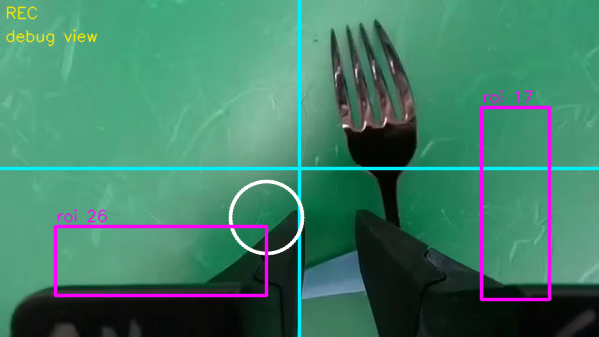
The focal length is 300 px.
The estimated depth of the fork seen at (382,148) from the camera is 10.7 centimeters.
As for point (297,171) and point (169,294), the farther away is point (297,171).
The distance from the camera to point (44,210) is 11.7 centimeters.
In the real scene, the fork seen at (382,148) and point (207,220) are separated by 6.9 centimeters, point to point.
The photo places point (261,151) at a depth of 11.0 centimeters.
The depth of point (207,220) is 11.3 centimeters.
